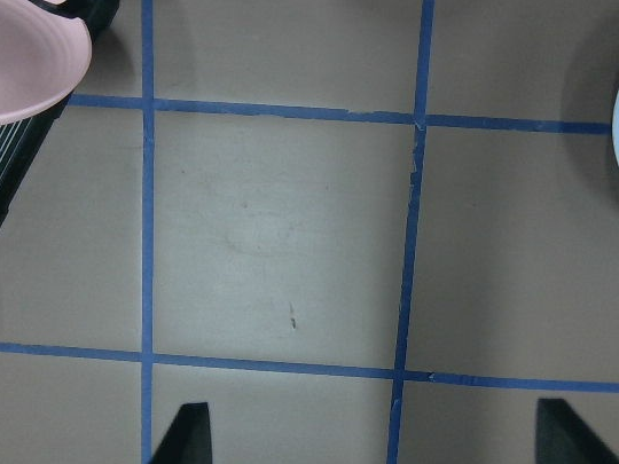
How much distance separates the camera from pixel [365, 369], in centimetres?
Looks like 51 cm.

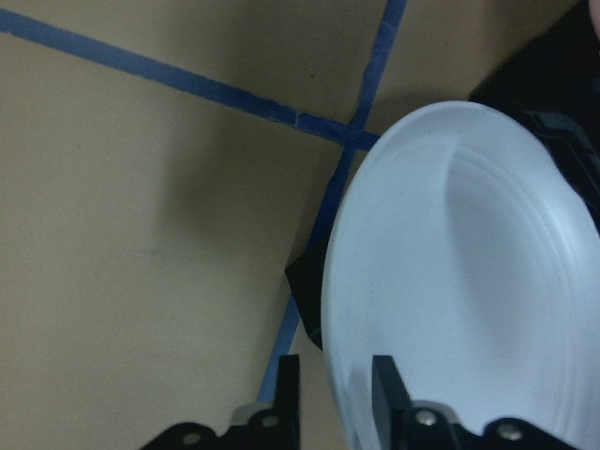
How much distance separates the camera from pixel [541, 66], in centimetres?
Looks like 22 cm.

